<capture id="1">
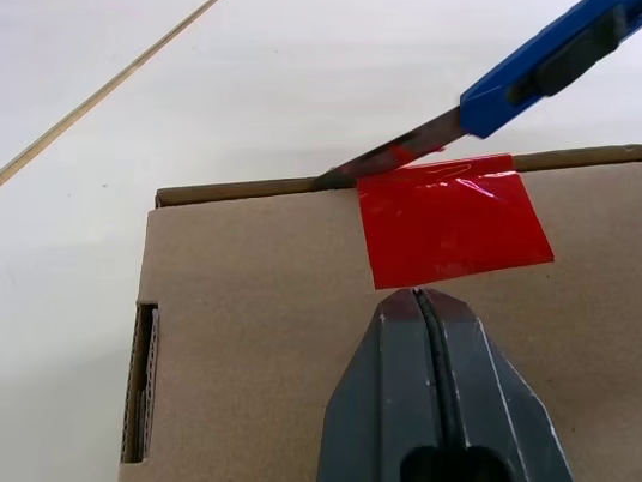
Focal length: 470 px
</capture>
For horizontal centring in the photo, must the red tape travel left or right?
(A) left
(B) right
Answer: (A)
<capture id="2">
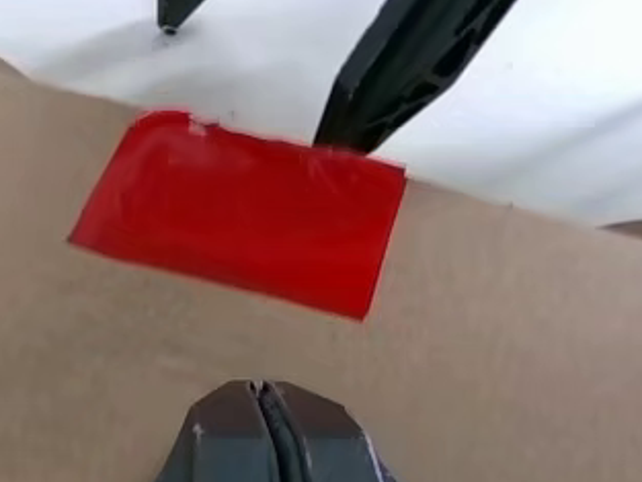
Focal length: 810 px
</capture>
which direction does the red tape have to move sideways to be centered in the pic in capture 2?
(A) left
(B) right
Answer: (B)
